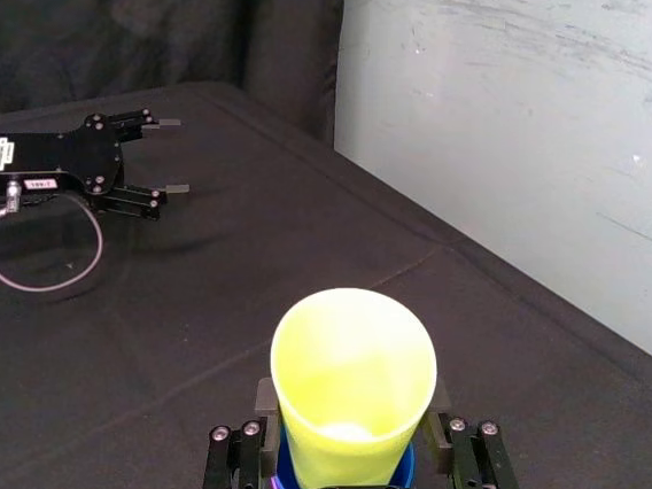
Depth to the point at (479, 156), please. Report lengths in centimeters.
76.1 centimetres
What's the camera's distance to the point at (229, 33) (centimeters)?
80.5 centimetres
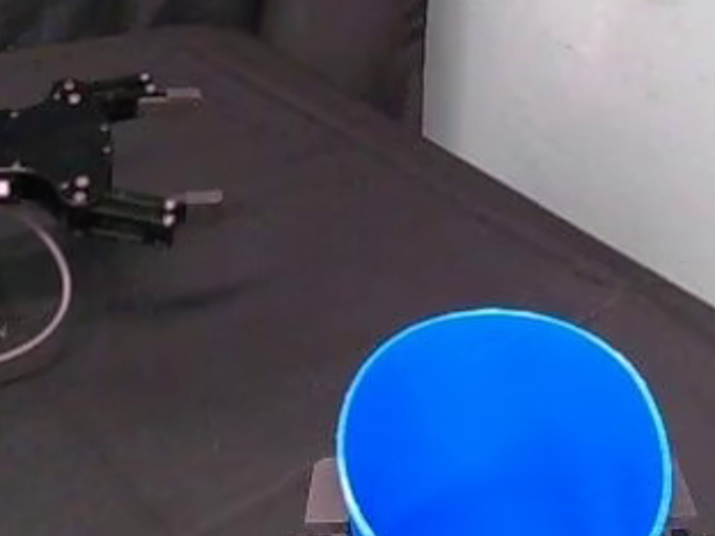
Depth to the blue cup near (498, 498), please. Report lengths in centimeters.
19.4 centimetres
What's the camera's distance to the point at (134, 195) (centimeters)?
44.8 centimetres
